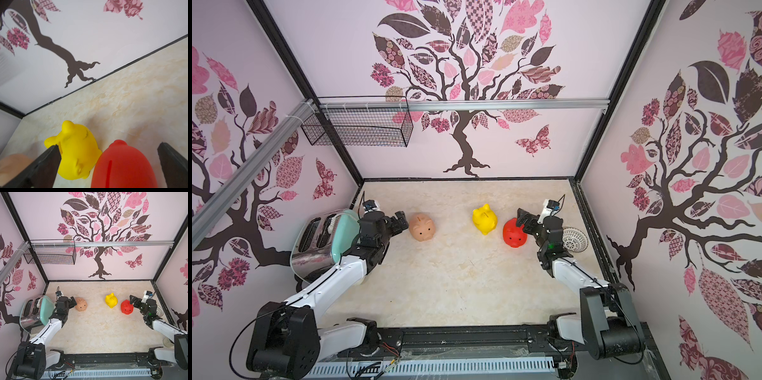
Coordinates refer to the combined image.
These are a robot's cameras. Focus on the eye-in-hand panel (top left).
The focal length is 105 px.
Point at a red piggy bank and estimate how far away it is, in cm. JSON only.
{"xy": [123, 164], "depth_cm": 14.8}
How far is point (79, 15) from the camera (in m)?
0.39
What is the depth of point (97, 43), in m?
0.45
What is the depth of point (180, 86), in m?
0.28
